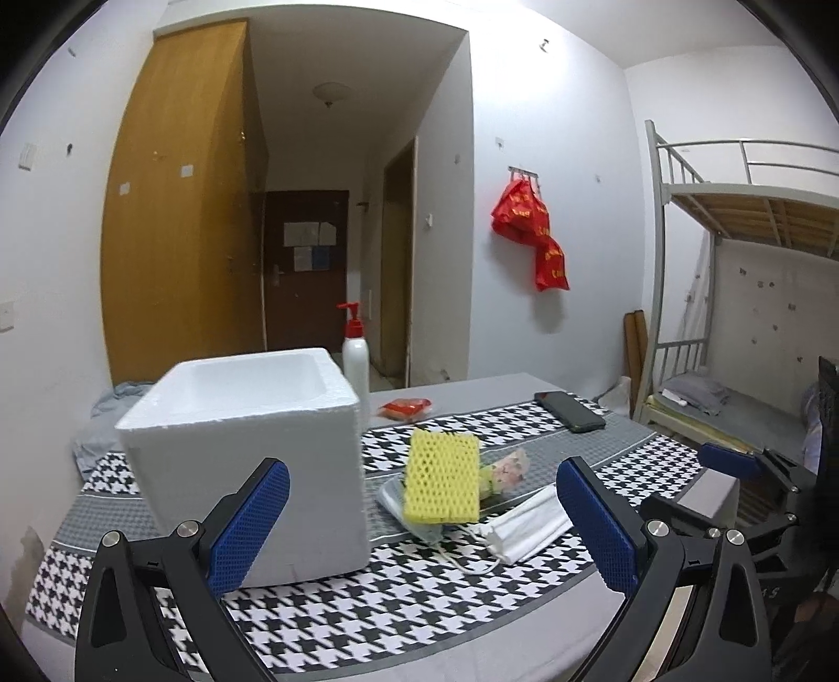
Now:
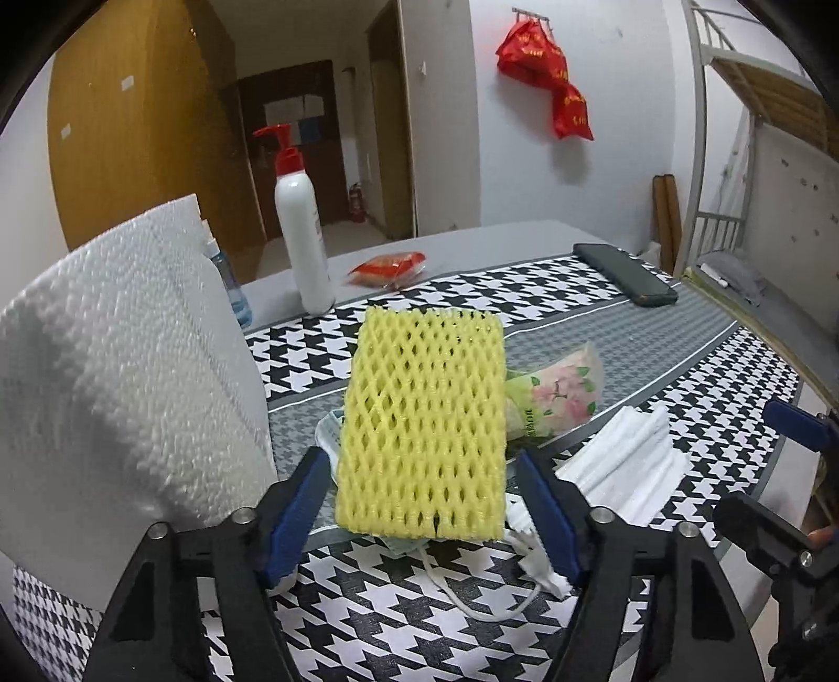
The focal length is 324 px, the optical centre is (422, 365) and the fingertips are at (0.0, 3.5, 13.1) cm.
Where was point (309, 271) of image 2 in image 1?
[363, 408]
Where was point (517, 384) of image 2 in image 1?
[485, 469]
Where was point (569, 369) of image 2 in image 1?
[510, 459]
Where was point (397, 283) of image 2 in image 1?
[413, 419]
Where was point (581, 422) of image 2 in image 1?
[516, 487]
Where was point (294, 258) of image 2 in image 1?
[356, 398]
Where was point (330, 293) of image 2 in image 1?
[369, 421]
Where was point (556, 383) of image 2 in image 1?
[503, 466]
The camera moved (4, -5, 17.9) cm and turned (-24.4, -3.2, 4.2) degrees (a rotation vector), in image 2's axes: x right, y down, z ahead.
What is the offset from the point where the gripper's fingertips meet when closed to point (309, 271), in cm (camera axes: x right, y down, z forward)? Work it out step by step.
In image 1: (363, 408)
Lens distortion: too large to triangulate
Estimated depth ≈ 29.0 cm
Right of the camera ≈ -10.9 cm
Down from the camera ≈ -9.1 cm
From the fingertips = (right, down, depth) − fingertips = (-10.9, -9.1, 29.0) − (0.0, 3.5, 13.1) = (-10.9, -12.6, 15.9) cm
Between the fingers? no
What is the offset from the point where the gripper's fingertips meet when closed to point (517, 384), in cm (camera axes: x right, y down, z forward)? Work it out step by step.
In image 1: (485, 469)
Lens distortion: too large to triangulate
Estimated depth ≈ 17.0 cm
Right of the camera ≈ 5.2 cm
Down from the camera ≈ 1.1 cm
From the fingertips = (right, down, depth) − fingertips = (5.2, 1.1, 17.0) − (0.0, 3.5, 13.1) = (5.2, -2.4, 3.9) cm
Between the fingers? no
